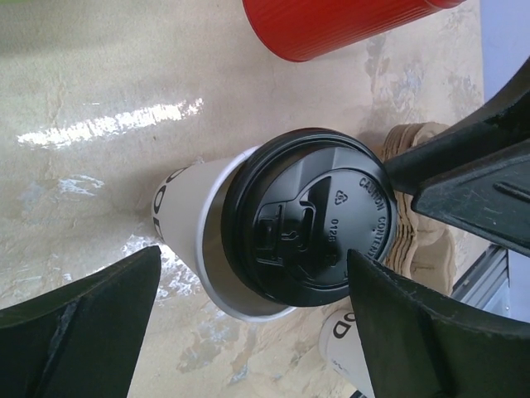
Distance, the black lid at (x=310, y=199) to the red ribbed cup at (x=301, y=31)?
a) 13.0 inches
b) 6.5 inches
Answer: b
Ignore everything else; how wide is the black lid at (x=310, y=199)?
a) 3.3 inches
b) 0.7 inches
c) 1.6 inches
d) 6.9 inches
Answer: a
What's the depth of the black lid at (x=310, y=199) in this frame?
a) 5.4 inches
b) 8.5 inches
Answer: a
